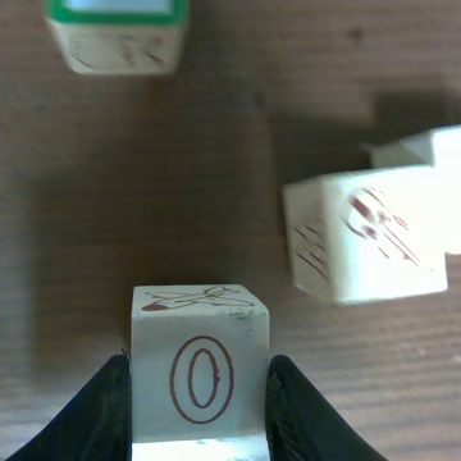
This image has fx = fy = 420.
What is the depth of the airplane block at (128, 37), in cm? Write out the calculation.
True span ≈ 2.9 cm
Edge pixels: (55, 37), (182, 37)
Apparent span = 182 − 55 = 127 px
Depth = focal length × true span / apparent span = 420 × 2.9 / 127 = 9.6 cm
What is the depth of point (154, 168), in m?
0.12
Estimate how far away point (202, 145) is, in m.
0.12
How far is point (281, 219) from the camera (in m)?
0.13
